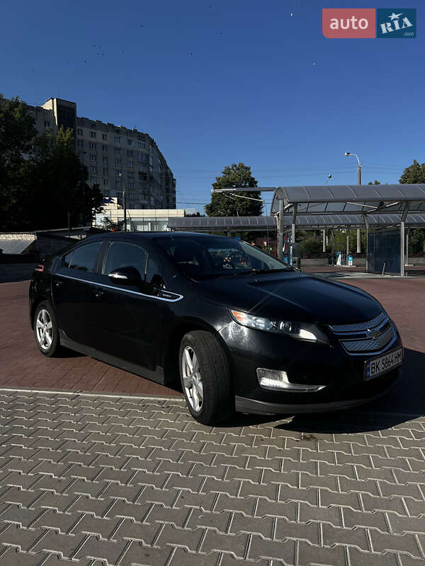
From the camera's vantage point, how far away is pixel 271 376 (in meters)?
3.08

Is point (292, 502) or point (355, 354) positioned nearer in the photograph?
point (292, 502)

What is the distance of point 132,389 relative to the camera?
4484mm

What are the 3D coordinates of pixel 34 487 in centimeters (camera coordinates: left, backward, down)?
(105, -267, 120)

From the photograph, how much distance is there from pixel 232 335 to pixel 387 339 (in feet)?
4.12

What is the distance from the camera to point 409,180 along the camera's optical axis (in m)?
55.9

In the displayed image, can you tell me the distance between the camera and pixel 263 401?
311 cm

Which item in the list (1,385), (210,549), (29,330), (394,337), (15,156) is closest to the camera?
(210,549)

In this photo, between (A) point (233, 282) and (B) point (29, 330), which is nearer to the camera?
(A) point (233, 282)

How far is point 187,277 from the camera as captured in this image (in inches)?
147

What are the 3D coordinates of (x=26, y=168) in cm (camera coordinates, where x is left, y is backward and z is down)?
(1624, -3966, -1005)

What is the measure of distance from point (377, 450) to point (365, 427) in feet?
1.20

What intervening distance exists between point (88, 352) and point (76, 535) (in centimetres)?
256

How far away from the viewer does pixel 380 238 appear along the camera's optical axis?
89.9 ft

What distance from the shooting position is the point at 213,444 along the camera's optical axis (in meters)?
3.19

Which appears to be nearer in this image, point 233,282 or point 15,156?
point 233,282

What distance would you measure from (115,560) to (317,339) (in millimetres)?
1779

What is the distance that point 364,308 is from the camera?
350 cm

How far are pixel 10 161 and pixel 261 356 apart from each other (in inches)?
1611

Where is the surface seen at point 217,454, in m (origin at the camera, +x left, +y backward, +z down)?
(-0.03, -3.04, 1.15)

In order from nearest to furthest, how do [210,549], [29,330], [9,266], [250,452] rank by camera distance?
[210,549] < [250,452] < [29,330] < [9,266]

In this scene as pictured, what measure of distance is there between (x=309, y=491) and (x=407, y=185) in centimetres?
2238

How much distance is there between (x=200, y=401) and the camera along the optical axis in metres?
3.46
